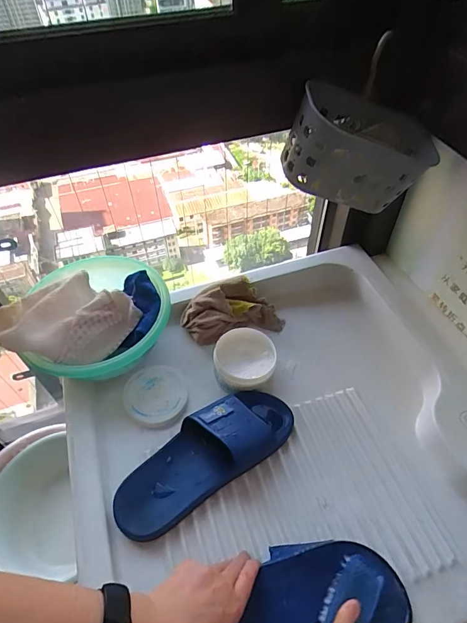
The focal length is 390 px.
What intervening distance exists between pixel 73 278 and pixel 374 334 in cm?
49.8

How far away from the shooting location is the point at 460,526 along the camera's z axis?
1.636ft

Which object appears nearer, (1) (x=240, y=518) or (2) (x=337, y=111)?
(1) (x=240, y=518)

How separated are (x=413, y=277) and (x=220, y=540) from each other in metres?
0.557

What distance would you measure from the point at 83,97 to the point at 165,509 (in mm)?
508

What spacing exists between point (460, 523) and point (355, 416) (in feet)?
0.598

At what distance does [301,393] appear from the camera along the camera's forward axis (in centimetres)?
61.7

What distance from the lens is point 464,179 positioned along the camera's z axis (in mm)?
570

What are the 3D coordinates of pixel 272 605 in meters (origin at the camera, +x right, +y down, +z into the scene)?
(0.042, 0.313, 0.417)

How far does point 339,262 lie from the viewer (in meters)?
0.787

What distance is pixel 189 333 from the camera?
2.199ft

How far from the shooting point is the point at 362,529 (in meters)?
0.494

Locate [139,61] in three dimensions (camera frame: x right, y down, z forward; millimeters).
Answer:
(-102, -270, 422)

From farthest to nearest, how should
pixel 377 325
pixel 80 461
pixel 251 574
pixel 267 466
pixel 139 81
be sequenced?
1. pixel 80 461
2. pixel 377 325
3. pixel 267 466
4. pixel 139 81
5. pixel 251 574

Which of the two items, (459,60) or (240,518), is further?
(459,60)

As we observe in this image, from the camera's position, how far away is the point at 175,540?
1.551ft

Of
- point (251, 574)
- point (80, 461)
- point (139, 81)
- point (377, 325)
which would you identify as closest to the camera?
point (251, 574)

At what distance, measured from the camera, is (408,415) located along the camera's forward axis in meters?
0.587

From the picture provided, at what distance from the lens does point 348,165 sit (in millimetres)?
517

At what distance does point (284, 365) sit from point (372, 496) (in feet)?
0.742

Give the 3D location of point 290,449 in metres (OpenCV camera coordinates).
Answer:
(0.081, 0.197, 0.557)

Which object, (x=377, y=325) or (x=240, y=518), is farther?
(x=377, y=325)

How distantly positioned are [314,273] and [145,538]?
1.697 feet
